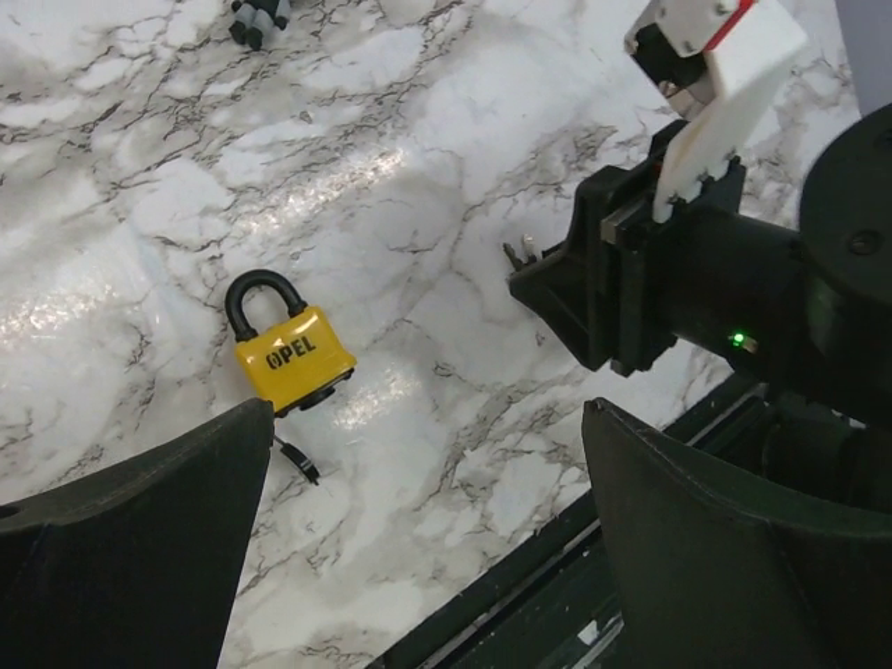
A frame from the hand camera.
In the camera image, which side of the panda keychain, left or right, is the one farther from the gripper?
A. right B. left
B. left
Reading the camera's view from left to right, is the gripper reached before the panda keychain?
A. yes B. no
B. no
